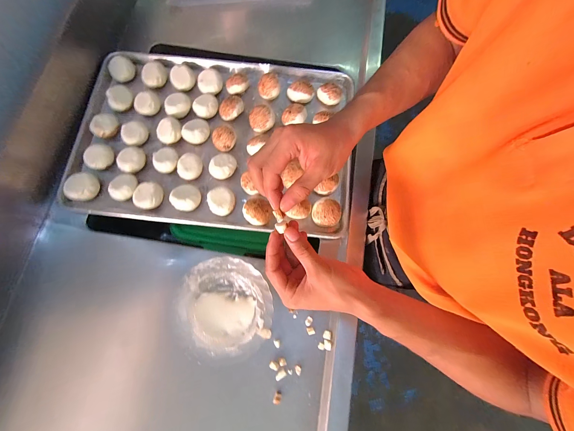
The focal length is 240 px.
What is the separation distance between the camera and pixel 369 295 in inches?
10.44

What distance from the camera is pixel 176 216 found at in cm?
49.5

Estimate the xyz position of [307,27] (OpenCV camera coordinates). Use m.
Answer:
(0.065, -0.591, 0.757)

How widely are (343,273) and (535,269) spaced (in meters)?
0.15

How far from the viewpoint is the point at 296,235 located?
0.881 ft

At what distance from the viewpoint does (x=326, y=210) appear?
482 mm

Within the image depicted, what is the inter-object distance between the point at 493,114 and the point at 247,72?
544mm

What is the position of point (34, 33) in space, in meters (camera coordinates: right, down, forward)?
(-0.535, -0.386, 0.511)

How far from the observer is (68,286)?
59.6 centimetres

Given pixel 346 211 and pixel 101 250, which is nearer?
pixel 346 211

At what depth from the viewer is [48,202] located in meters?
0.57

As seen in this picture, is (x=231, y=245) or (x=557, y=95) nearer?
(x=557, y=95)

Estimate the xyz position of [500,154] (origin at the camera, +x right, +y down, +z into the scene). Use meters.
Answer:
(0.188, -0.054, 0.213)

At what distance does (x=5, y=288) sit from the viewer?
20.58 inches

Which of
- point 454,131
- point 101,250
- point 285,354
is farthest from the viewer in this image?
point 101,250

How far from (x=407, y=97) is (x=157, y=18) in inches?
28.29

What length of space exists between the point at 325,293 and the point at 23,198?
0.70 meters

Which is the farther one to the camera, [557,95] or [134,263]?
[134,263]

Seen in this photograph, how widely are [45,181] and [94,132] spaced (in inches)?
7.10

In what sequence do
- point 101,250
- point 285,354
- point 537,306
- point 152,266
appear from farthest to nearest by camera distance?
point 152,266 → point 101,250 → point 285,354 → point 537,306

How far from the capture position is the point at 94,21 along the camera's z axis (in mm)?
591

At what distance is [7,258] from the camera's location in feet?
1.73

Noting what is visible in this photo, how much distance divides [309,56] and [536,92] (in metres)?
0.78
